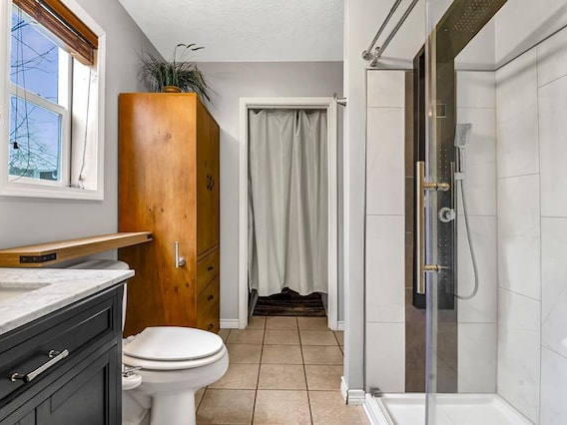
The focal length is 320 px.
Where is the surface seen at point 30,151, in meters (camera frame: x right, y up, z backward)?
(-1.15, 0.28, -1.45)

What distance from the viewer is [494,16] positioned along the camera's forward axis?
1066 mm

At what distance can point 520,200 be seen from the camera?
1.03 m

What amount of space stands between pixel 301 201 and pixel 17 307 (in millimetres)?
2697

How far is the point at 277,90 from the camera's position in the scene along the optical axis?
284 centimetres

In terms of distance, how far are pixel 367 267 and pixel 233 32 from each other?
1.94m

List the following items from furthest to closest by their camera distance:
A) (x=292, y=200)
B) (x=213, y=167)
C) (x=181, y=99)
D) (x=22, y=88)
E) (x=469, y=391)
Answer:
1. (x=292, y=200)
2. (x=213, y=167)
3. (x=181, y=99)
4. (x=22, y=88)
5. (x=469, y=391)

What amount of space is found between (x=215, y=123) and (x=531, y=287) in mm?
2277

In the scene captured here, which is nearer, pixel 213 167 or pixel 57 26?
pixel 57 26

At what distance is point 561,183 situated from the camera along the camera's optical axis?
37.1 inches

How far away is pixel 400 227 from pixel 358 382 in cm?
88

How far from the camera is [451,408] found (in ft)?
3.80

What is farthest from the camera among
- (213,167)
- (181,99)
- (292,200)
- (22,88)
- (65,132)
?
(292,200)

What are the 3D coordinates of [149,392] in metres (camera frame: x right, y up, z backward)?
(-0.56, -0.74, -1.33)

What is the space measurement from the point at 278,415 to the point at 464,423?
90cm

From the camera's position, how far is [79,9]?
64.1 inches

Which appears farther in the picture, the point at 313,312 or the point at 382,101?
the point at 313,312

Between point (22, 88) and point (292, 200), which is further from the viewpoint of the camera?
point (292, 200)

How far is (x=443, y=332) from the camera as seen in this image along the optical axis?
1203 millimetres

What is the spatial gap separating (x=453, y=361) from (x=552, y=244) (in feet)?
1.71

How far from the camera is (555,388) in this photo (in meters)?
1.00

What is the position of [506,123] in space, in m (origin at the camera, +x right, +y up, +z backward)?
(0.72, 0.29, -1.06)

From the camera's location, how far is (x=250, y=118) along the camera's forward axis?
3.16 m
